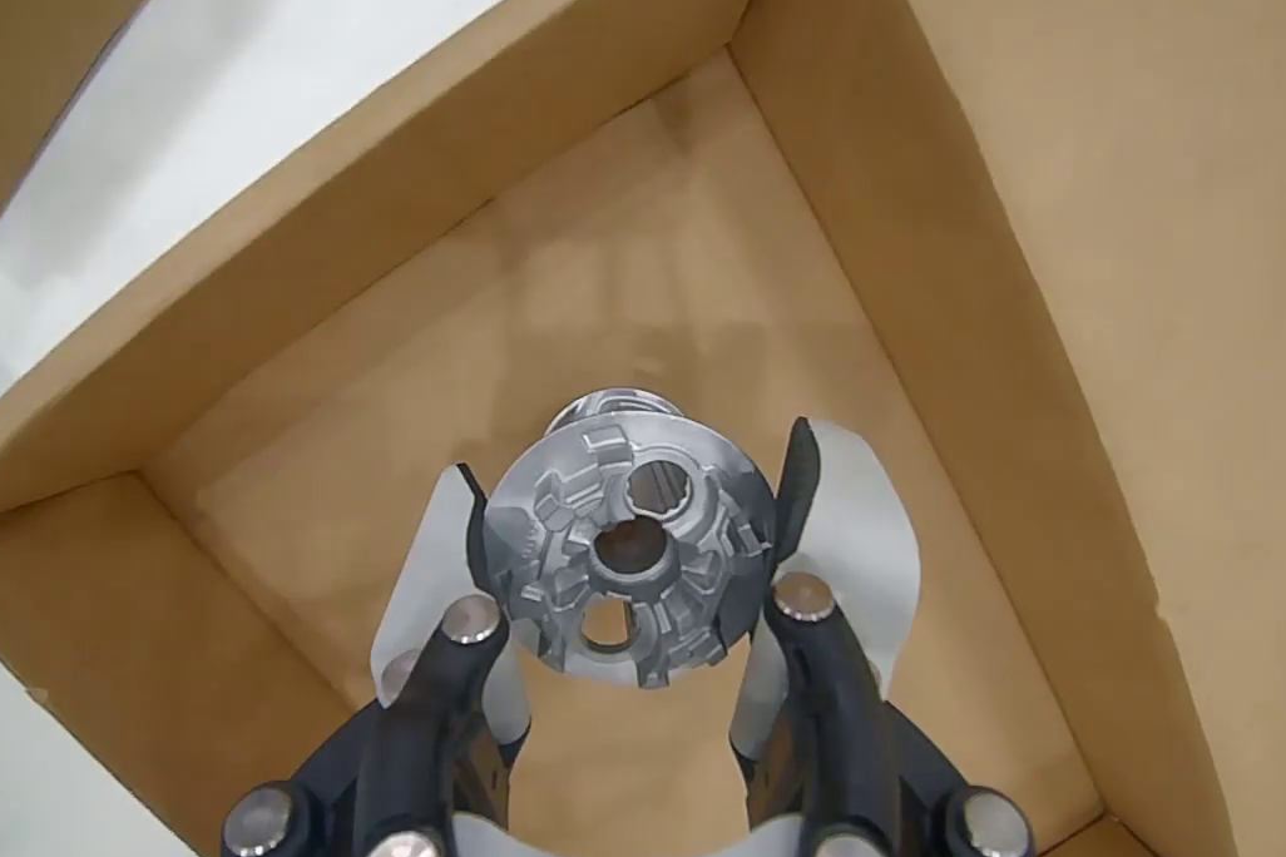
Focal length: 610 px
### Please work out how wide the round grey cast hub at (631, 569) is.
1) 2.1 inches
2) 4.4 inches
1)

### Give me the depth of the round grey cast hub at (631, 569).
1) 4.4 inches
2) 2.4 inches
1)

